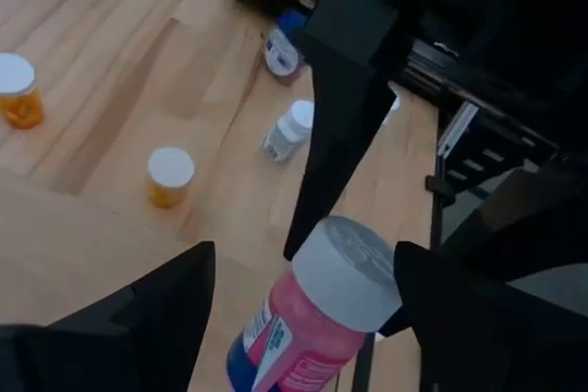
| the orange bottles @ (x=13, y=89) lateral side relative to the gripper | left |
| the orange bottles @ (x=13, y=89) forward separation from the fingertips along the gripper's pointing direction | 23.7 cm |
| vertical gripper jog to the orange bottles @ (x=13, y=89) in wrist frame | up: 4.1 cm |
